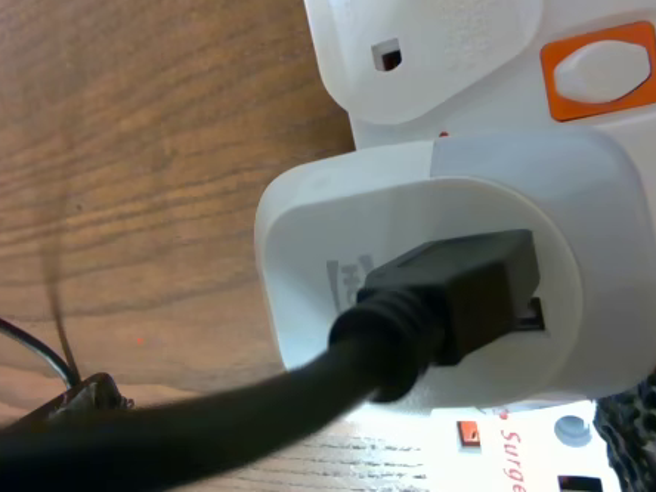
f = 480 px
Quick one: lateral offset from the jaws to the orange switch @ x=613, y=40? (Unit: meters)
Maybe 0.051 m to the right.

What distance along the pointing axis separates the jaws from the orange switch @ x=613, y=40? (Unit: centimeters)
Approx. 2.5 cm.

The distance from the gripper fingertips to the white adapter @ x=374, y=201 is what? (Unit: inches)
roughly 1.7 in

